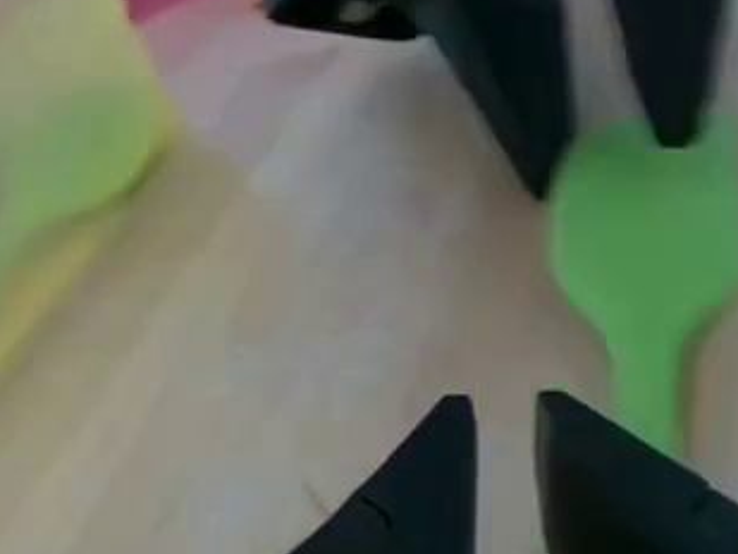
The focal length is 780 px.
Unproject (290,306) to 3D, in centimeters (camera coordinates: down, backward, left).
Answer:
(0.7, -18.8, 1.9)

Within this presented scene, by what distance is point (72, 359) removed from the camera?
22.6 centimetres

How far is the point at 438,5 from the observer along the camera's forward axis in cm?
17.2

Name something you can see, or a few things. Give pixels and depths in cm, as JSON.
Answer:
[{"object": "handle", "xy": [653, 378], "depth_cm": 11.7}, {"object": "blade", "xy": [655, 232], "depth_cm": 13.8}]

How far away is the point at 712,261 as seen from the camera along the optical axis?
0.417ft

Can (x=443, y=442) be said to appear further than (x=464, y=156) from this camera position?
No

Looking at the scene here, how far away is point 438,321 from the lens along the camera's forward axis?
0.16 meters

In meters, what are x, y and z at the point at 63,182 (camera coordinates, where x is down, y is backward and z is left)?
(-0.030, -0.256, 0.098)

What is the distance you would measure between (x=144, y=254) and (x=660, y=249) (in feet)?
0.54

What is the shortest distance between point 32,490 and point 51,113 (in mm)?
120

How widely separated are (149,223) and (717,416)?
198 mm

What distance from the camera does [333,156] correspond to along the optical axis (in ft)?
0.74

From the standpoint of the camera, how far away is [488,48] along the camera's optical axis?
165mm

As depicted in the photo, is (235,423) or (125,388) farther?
(125,388)

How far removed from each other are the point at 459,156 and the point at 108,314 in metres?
0.11

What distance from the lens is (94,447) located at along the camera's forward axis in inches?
7.53

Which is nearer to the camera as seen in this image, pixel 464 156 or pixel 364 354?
pixel 364 354

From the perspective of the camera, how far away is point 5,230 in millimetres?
243
